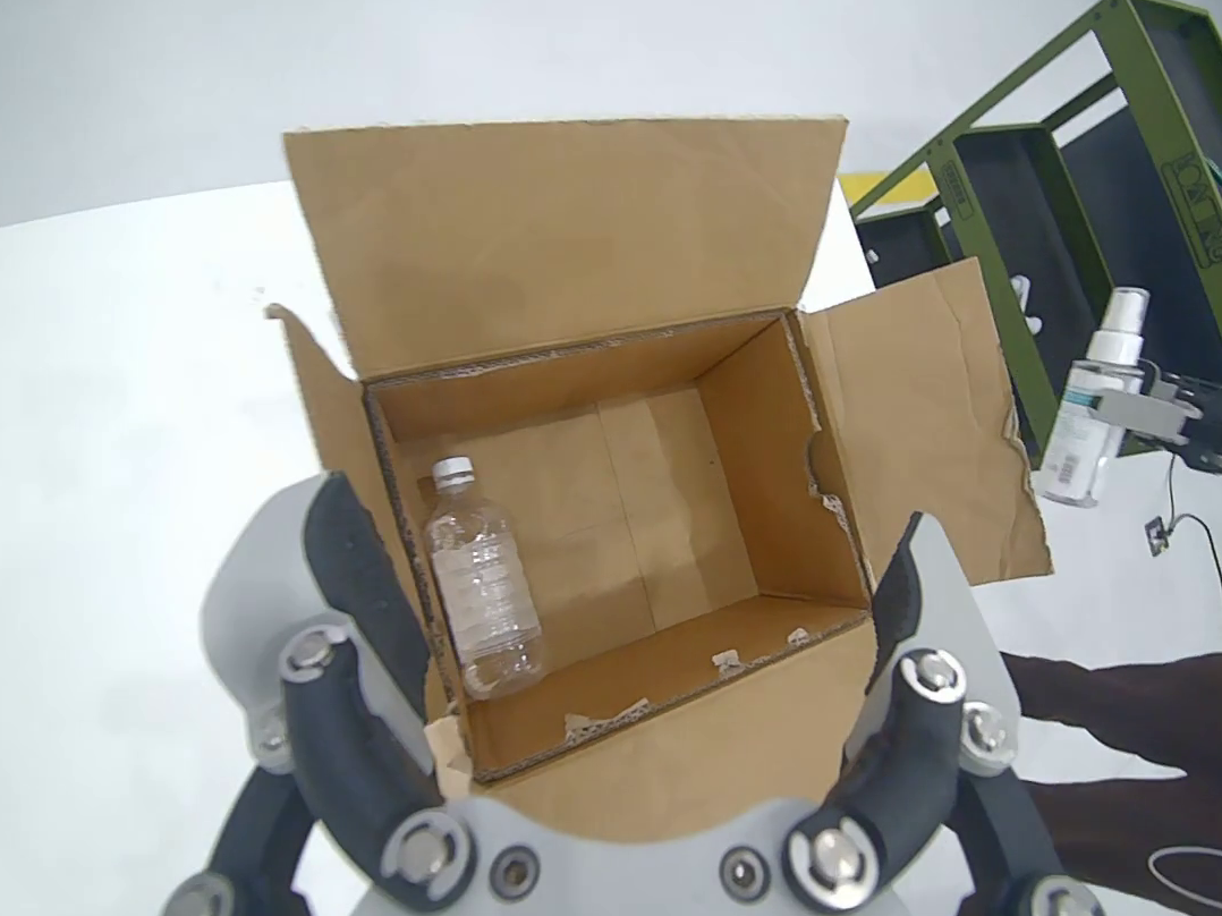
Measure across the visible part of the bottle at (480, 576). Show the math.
True size ≈ 18.4 cm
Edges: (448, 458), (512, 691)
Size in the image = sqrt((512 - 448)^2 + (691 - 458)^2) = 242 px
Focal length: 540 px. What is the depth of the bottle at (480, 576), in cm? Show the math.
Distance from the camera = focal length * true size / size in the image = 540 * 18.4 / 242 = 41.1 cm
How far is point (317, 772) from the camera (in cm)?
7.0
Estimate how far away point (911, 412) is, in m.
0.384
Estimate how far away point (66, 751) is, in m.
0.347
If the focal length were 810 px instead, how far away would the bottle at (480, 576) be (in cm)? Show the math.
Distance from the camera = focal length * true size / size in the image = 810 * 18.4 / 242 = 61.6 cm
